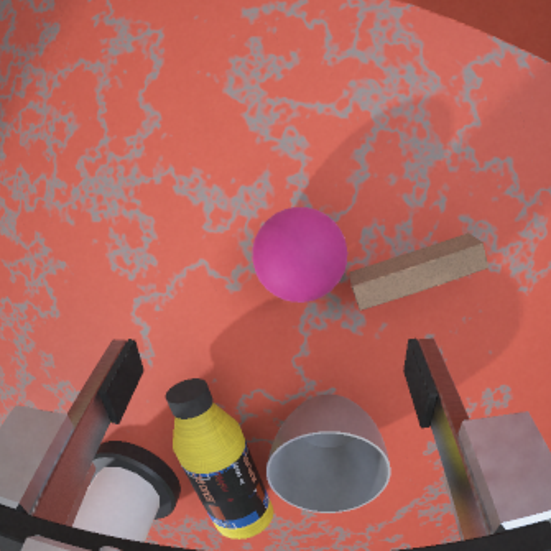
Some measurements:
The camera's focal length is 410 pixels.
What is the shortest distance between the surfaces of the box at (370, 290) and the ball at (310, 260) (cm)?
0.8

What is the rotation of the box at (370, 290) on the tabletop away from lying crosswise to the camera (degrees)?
21

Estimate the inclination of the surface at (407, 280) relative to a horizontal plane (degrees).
1

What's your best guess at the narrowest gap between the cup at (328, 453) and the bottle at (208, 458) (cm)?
2.2

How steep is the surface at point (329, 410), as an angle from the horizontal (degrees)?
80

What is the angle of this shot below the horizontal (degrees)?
70

